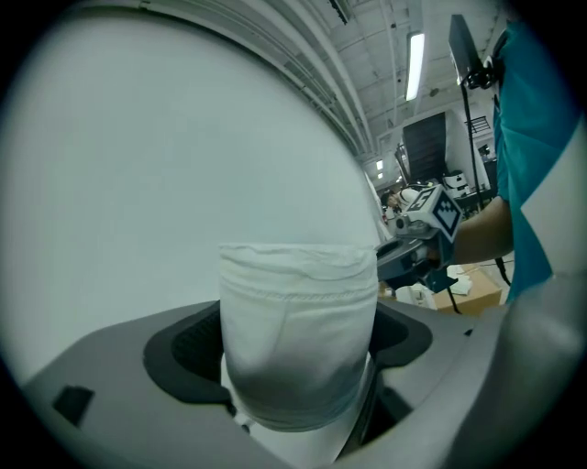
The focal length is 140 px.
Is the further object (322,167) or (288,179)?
(322,167)

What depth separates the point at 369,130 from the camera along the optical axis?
1997mm

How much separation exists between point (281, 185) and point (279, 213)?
0.331 ft

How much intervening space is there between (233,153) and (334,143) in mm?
1565

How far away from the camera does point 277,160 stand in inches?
16.83

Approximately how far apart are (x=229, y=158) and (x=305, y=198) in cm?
29.6

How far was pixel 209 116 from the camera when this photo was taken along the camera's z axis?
0.255 meters

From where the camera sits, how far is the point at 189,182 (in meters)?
0.200

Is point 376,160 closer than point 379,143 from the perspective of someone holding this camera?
No

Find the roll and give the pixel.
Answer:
[298,339]

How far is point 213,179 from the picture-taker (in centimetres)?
23.8

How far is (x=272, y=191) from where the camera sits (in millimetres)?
366

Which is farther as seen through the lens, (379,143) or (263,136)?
(379,143)

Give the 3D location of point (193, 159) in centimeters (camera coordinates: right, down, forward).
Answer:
(-19.3, -14.1, 21.1)

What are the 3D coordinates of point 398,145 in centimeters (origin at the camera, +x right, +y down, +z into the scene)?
(316.8, -269.3, 319.1)

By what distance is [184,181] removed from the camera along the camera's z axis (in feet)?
0.634

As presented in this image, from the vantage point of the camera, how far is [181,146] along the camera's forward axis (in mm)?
194

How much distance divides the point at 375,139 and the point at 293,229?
11.838 feet
